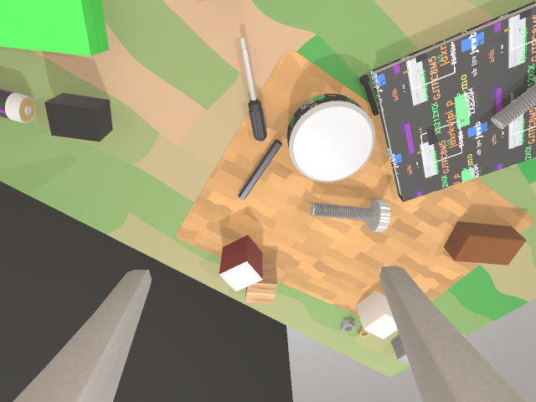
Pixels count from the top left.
1. How far in front of the end effector tip, along its axis, is the screwdriver at <254, 102>, in cm?
24.5
2. What lateral offset separates the can at <330, 137> from the gripper's fingertips, in cm?
right 6.4
3. How far should I advance the hand so its fingertips are level with the block at <241, 264>, in cm?
20.6
